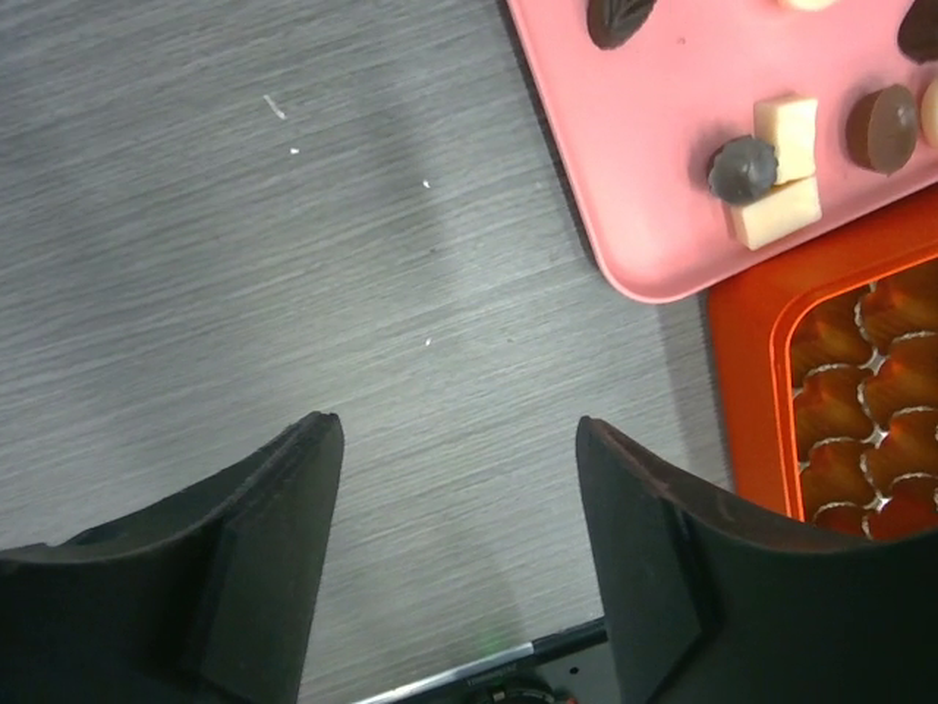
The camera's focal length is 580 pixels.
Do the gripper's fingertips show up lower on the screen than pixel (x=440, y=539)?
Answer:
No.
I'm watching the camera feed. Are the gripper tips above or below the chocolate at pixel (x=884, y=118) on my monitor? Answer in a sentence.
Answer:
The gripper tips appear below the chocolate at pixel (x=884, y=118) in the image.
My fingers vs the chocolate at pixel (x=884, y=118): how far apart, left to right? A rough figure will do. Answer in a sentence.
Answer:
To line the gripper up with the chocolate at pixel (x=884, y=118), it needs to move 185 millimeters to the right.
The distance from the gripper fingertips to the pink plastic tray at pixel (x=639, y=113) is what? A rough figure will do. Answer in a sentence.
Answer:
The pink plastic tray at pixel (x=639, y=113) lies roughly 174 millimeters from the fingertips.
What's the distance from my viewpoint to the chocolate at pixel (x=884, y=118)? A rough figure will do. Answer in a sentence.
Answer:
The distance from the camera to the chocolate at pixel (x=884, y=118) comes out to 248 millimeters.
